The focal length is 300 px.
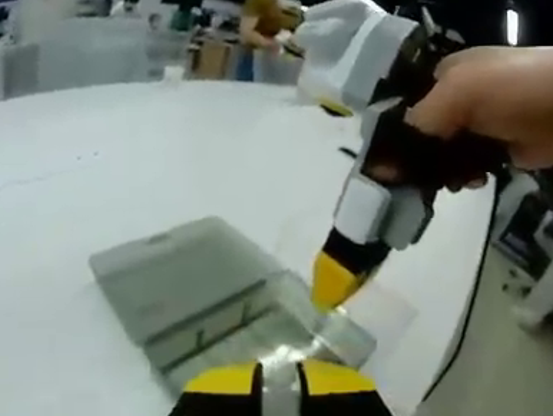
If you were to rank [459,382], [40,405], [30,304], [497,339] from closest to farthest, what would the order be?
[40,405] → [30,304] → [459,382] → [497,339]

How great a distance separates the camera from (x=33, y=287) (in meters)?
0.232

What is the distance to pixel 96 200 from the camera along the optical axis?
376mm

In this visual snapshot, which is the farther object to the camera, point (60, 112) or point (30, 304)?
point (60, 112)

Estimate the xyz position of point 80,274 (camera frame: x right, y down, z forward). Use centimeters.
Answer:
(-20.7, 6.7, 26.8)

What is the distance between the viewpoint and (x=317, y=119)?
104.7cm

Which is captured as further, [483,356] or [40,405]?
[483,356]

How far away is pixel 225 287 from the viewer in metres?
0.282

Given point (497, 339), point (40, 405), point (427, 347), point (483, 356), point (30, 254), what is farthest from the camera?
point (497, 339)

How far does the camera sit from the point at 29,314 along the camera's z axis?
0.206 m

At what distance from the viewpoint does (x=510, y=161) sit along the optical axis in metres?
0.141

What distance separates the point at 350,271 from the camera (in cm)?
16.4

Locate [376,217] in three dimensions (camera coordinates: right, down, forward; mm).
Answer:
(48, 4, 142)

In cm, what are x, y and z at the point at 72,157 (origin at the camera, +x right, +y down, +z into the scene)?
(-36.5, -9.8, 45.3)

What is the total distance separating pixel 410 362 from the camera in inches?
11.13

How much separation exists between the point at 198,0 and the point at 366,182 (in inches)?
182.56

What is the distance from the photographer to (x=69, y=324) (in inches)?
8.56

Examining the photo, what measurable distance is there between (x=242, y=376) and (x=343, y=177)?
59.9 centimetres

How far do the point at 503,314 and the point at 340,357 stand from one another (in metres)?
2.129

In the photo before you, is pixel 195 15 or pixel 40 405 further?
pixel 195 15

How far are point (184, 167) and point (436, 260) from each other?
1.541ft

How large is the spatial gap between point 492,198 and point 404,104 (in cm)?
113.3

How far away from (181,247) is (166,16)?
429.3 cm
